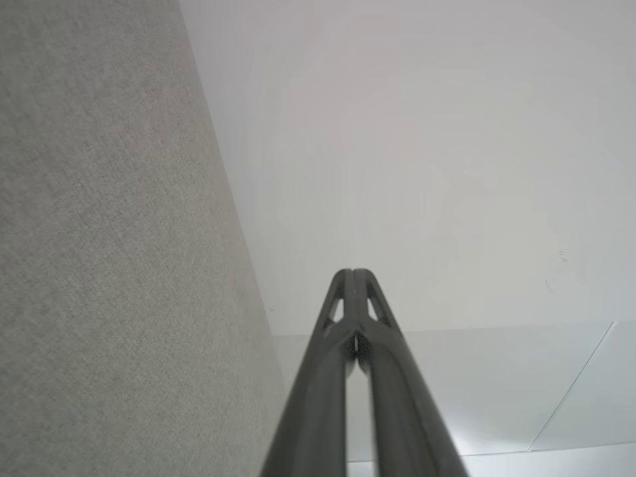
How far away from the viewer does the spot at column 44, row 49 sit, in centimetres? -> approx. 16.6 cm
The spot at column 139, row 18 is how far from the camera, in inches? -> approx. 9.6 in
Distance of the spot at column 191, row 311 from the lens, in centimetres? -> approx. 29.5 cm
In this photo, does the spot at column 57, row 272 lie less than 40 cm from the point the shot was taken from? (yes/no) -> yes
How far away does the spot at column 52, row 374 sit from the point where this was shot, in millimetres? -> approx. 168 mm
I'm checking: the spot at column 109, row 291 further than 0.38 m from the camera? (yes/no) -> no
